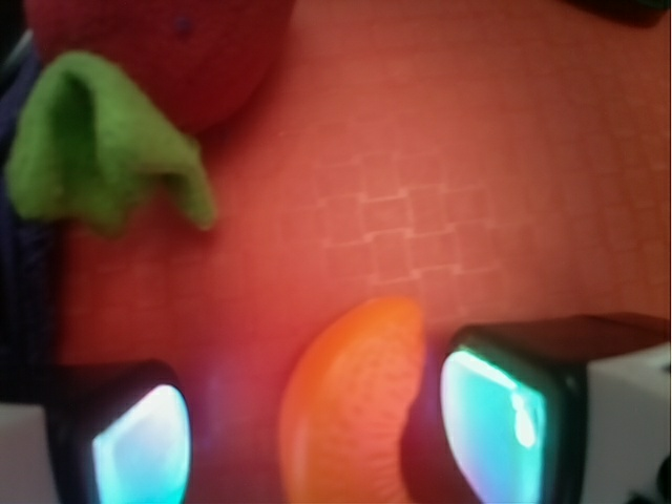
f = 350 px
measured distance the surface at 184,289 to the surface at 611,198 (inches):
3.6
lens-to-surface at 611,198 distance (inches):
2.7
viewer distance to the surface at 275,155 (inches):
2.8
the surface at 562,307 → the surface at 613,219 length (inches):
0.9
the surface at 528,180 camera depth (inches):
2.7
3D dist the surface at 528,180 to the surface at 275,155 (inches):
2.1
